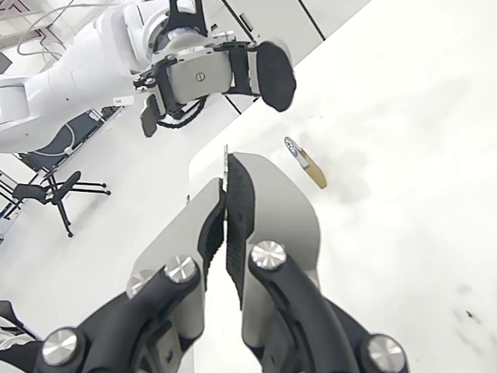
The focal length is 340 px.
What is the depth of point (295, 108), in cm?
53.6
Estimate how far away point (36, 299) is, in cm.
307.4
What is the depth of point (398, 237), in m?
0.26
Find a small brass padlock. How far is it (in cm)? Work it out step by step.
Pixel: (307, 163)
Opposite edges: (285, 137), (326, 186)
Span in the image = sqrt((326 - 285)**2 + (186 - 137)**2) = 64 px
Actual span ~ 6.9 cm
Depth = focal length * actual span / span in the image = 340 * 6.9 / 64 = 36.7 cm
